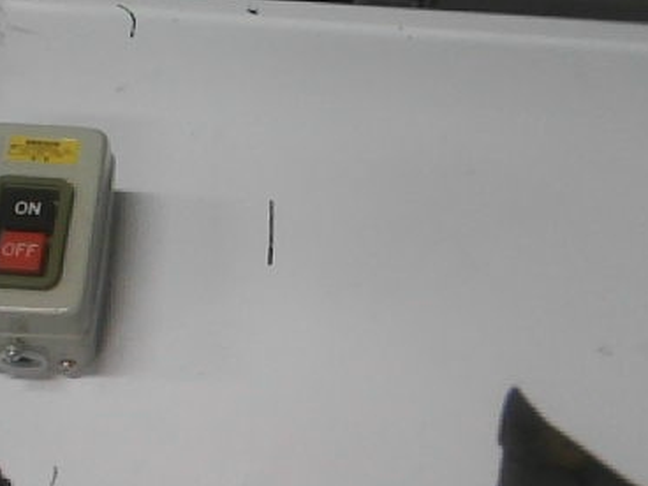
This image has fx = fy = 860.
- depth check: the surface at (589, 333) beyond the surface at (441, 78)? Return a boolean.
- False
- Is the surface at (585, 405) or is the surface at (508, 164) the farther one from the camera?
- The surface at (508, 164).
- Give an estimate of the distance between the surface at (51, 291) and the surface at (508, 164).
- About 24.6 centimeters.
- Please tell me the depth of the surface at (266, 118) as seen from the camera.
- About 45.1 centimeters.
